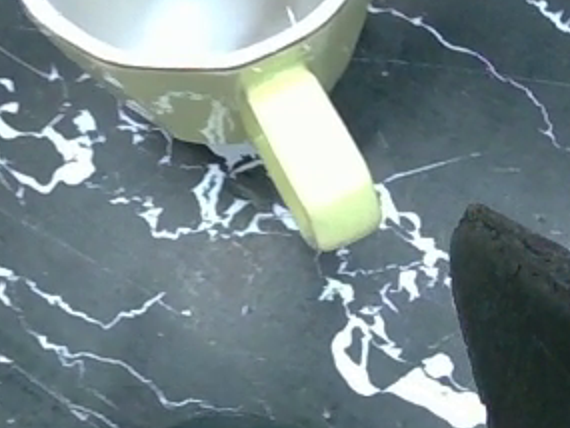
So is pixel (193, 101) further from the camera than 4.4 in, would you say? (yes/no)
yes
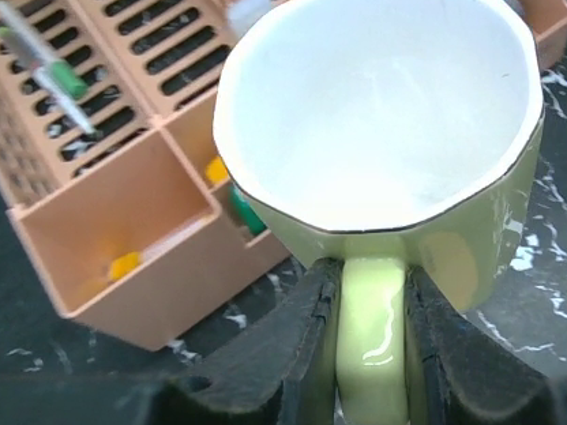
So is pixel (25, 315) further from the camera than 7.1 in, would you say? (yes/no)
yes
